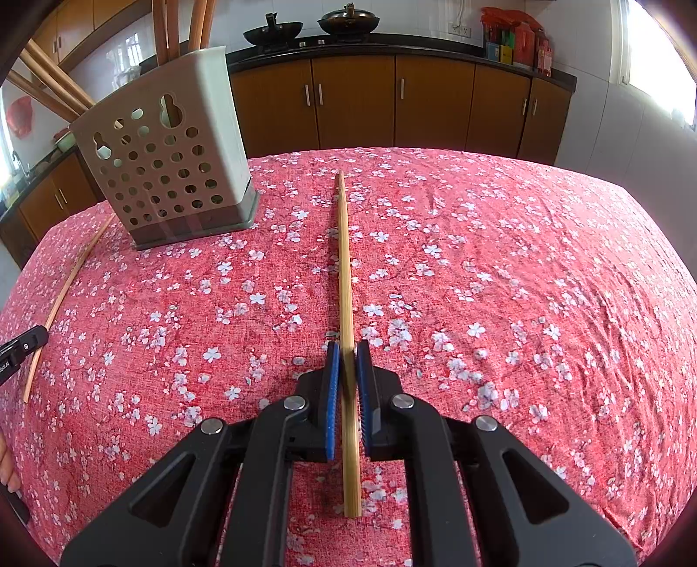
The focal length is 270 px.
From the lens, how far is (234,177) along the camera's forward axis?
17.6 centimetres

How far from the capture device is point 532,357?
0.122m

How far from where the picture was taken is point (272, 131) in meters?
1.126

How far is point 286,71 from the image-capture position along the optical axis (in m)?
0.904

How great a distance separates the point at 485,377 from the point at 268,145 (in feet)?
4.512

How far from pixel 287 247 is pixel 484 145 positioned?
1540 mm

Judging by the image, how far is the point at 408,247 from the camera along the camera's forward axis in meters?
0.182

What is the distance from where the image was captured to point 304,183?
9.61 inches

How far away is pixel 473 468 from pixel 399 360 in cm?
7.9

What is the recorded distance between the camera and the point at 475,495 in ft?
0.147

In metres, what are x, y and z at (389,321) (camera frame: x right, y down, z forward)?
(0.022, 0.020, 0.144)

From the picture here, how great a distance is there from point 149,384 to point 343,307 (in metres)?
0.127

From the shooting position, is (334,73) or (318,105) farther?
(318,105)

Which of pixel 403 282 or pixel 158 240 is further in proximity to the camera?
pixel 158 240

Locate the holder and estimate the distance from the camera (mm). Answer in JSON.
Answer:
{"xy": [174, 166], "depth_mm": 151}

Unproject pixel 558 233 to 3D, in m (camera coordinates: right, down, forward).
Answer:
(0.198, -0.047, 0.193)

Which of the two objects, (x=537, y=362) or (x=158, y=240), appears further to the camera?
(x=158, y=240)

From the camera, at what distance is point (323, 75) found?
94.1 centimetres
